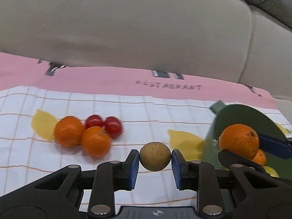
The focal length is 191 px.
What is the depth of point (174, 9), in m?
0.446
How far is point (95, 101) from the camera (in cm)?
34.6
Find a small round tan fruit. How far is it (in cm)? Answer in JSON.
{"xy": [155, 156], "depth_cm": 14.4}
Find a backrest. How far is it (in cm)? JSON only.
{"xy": [118, 23], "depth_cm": 42.4}
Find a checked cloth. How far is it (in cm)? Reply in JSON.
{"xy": [16, 168], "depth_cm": 20.3}
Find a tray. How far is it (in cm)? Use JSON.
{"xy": [245, 115], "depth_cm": 32.8}
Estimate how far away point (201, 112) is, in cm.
41.2
